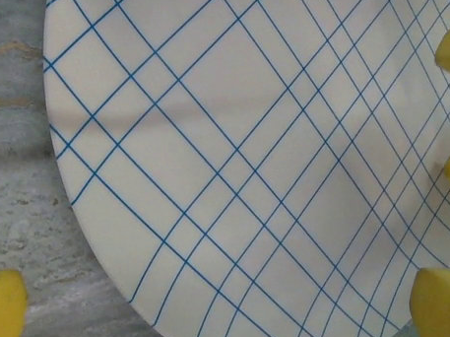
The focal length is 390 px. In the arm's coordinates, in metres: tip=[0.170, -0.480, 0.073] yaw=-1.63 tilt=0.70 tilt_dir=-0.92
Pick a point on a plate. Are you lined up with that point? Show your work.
Plate: at (257, 117)
Where the gripper would land if it went straight down: (146, 248)
Gap right in the image ~ 0.048 m
Gap up in the image ~ 0.045 m
Image right, in the arm's axes = (cos(yaw), sin(yaw)) = (cos(-1.63), sin(-1.63)) = (-0.059, -0.998)
Image up, in the arm's axes = (-sin(yaw), cos(yaw)) = (0.998, -0.059)
Move = gap right * image right + gap up * image up = 0.048 * (-0.059, -0.998) + 0.045 * (0.998, -0.059) = (0.042, -0.051) m
Target = tip + move = (0.170, -0.480) + (0.042, -0.051) = (0.212, -0.531) m
Distance to move = sqrt(0.042**2 + (-0.051)**2) = 0.066 m
Lined up (within 0.02 m)? 0.066 >= 0.02, so no
